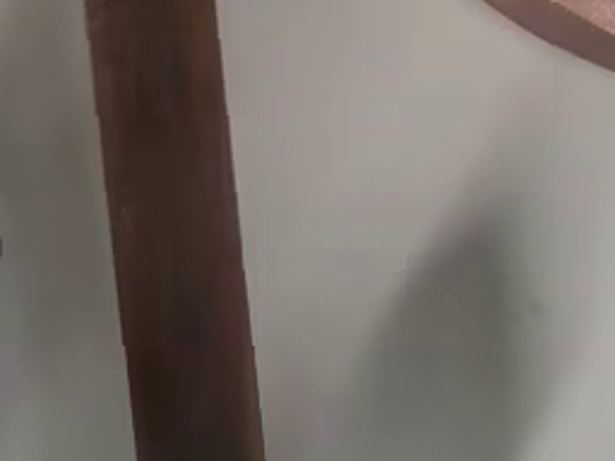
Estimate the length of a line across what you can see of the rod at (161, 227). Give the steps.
Physical size ≈ 1.2 cm
Edges: (111, 233), (240, 219)
Size in the image = √((240 − 111)² + (233 − 219)²) = 130 px
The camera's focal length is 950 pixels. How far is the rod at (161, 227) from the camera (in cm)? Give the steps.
Depth = focal length × physical size / size in the image = 950 × 1.2 / 130 = 8.8 cm
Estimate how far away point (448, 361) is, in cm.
12.2
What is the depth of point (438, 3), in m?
0.129
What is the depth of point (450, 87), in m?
0.128
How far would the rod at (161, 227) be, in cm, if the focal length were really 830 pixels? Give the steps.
Depth = focal length × physical size / size in the image = 830 × 1.2 / 130 = 7.7 cm
